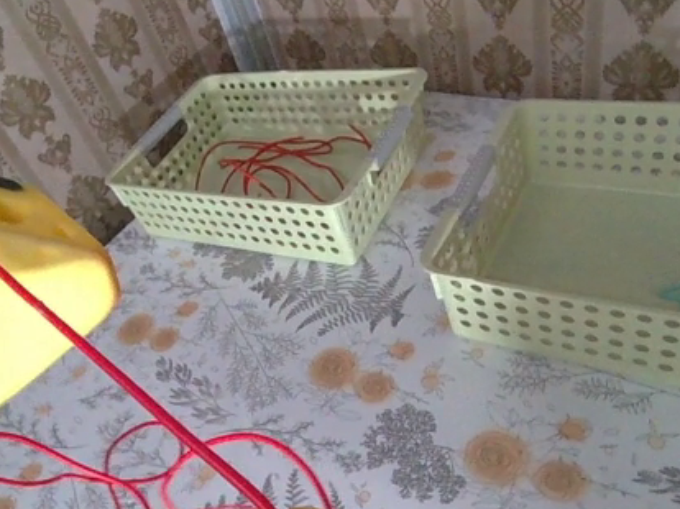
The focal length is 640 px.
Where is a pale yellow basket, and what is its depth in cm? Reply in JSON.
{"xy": [317, 104], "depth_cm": 72.1}
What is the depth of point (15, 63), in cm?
68.6
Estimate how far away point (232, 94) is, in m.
0.77
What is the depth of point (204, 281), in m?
0.65
